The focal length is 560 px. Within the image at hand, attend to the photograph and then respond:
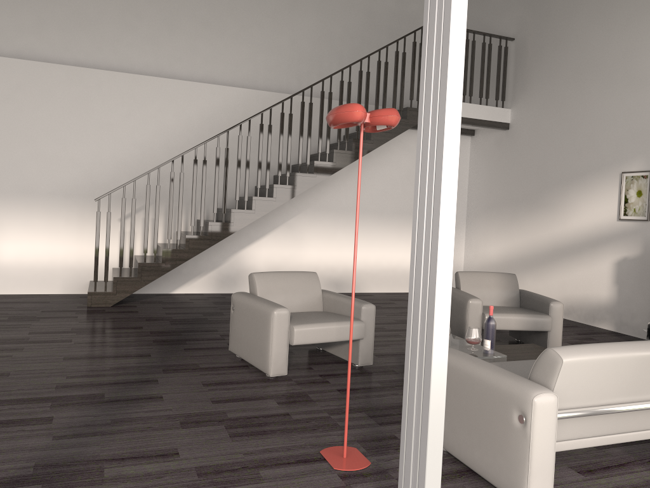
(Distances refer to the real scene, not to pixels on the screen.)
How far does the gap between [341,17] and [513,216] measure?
4504mm

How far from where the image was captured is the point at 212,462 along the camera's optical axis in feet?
9.10

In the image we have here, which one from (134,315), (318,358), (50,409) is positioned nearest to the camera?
(50,409)

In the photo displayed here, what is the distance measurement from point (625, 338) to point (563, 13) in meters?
4.44

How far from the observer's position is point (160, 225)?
786cm

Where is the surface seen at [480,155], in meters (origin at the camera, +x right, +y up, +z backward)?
(2.60, 1.11, -9.38)

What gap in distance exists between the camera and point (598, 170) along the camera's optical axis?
7.11 metres

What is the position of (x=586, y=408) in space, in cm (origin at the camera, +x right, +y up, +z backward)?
(120, -86, -258)

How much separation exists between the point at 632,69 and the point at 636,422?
208 inches

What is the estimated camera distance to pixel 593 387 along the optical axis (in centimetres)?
258

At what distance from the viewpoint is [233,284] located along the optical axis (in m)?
8.26

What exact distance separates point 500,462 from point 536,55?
7.08 metres

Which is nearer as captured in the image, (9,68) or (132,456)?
(132,456)

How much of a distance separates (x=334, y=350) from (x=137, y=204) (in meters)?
4.15

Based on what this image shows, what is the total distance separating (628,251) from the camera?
262 inches

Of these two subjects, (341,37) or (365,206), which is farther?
(341,37)

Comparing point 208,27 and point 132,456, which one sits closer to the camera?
point 132,456

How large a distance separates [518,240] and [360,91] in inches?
128

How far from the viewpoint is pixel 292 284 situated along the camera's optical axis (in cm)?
492

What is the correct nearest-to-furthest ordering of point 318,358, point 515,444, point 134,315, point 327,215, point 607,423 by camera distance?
point 515,444, point 607,423, point 318,358, point 134,315, point 327,215

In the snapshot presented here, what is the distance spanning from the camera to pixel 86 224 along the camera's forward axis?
7510 mm

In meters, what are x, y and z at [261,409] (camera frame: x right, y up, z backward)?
(-0.40, -1.18, -3.54)

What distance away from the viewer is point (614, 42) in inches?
274
